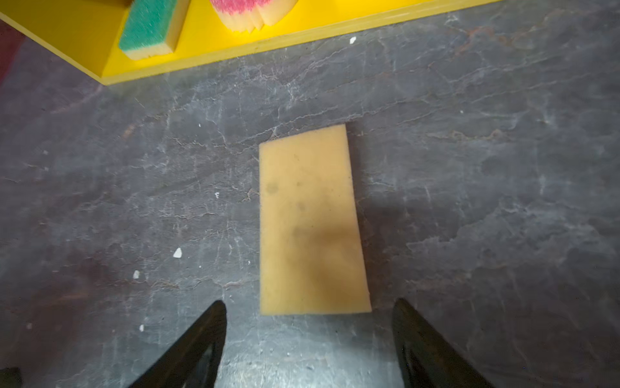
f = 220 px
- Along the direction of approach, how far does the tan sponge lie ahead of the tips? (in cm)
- Roughly 5.7 centimetres.
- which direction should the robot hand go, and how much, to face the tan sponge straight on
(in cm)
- Adjust 0.5 centimetres right and 0.5 centimetres up.
